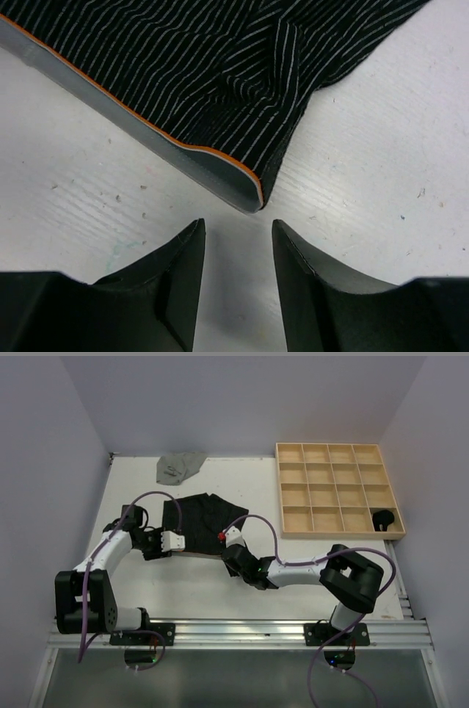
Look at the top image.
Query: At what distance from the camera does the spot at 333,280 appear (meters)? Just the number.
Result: 0.080
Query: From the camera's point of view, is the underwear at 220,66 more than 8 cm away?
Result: Yes.
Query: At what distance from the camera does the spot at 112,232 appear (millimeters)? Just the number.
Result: 166
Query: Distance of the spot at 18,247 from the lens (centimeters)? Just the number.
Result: 16.2
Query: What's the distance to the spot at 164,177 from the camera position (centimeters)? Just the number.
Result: 17.0
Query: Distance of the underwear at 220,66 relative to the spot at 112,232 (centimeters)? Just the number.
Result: 11.2
